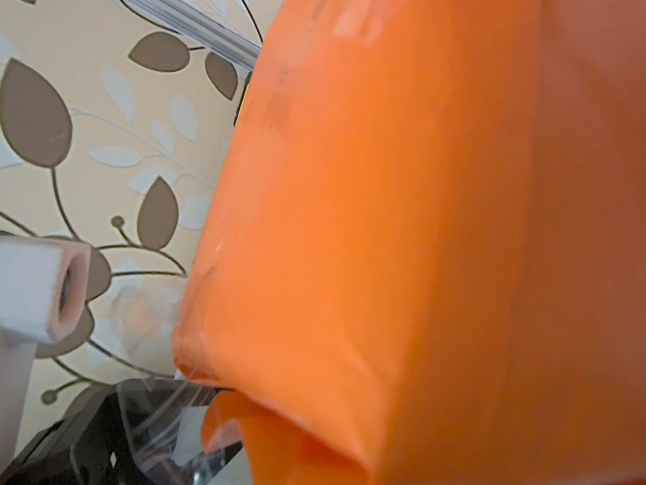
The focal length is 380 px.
Q1. What is the distance between the camera and the spot at column 136, row 252? In inches, please.
A1. 23.8in.

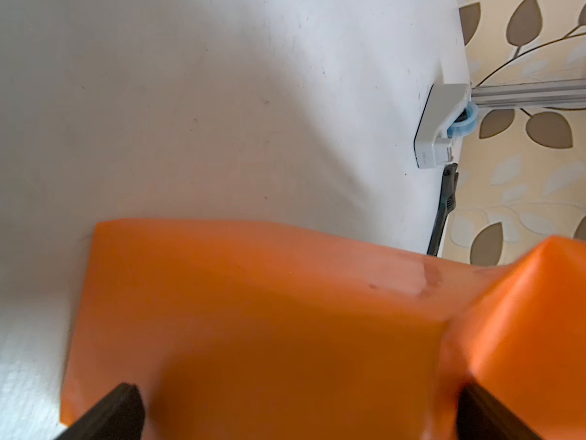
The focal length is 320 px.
Q2. What is the distance between the camera and the spot at column 157, row 22? In inches, please.
A2. 5.4in.

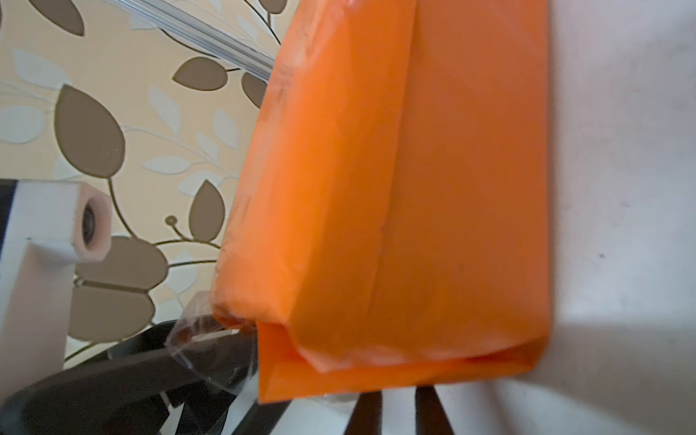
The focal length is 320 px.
Q3. What is the distance between the camera and the spot at column 166, row 124? In inches, please.
A3. 25.7in.

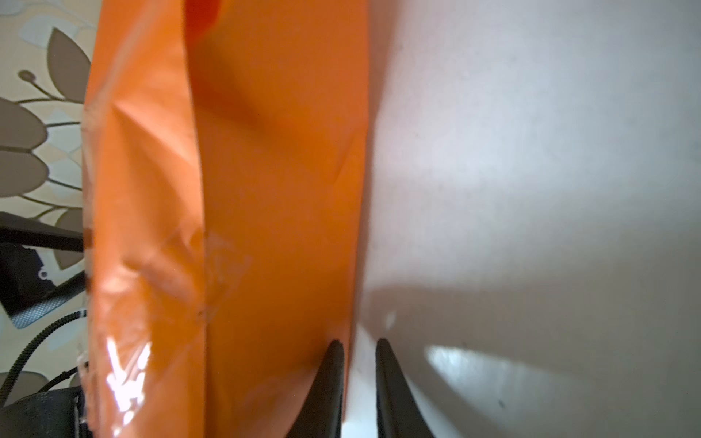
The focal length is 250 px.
Q4. What is the distance between the camera and the spot at column 457, row 161? In inches, please.
A4. 3.2in.

